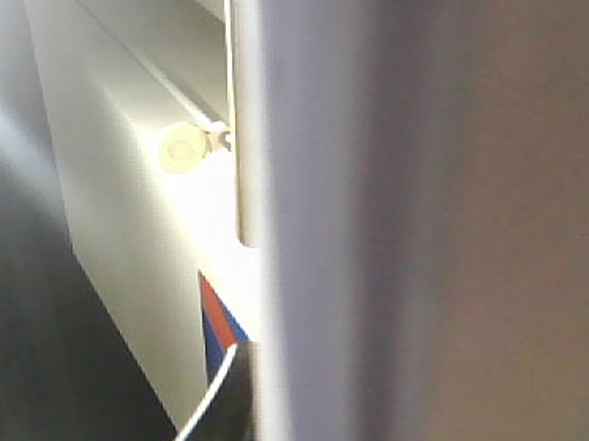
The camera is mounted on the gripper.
Comparing the paper at pixel 324,166 and the surface at 400,100, the smaller distance from the camera belongs to the paper at pixel 324,166.
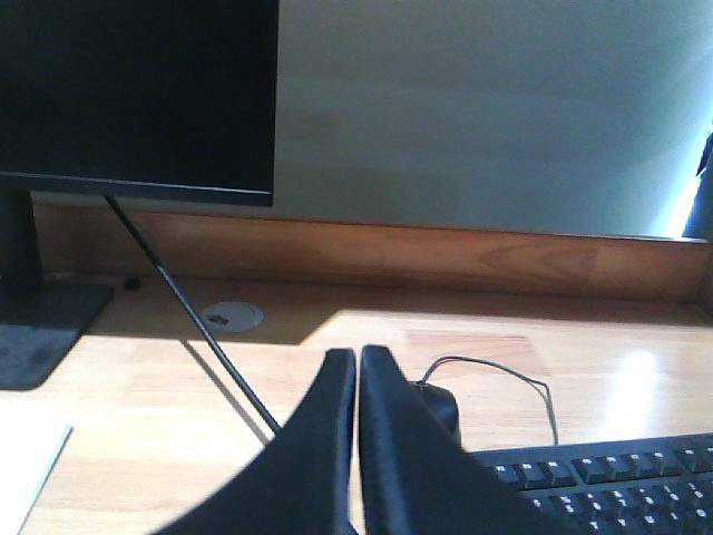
Comparing the paper at pixel 28,469 and the desk at pixel 135,402, the smaller distance from the camera belongs to the paper.
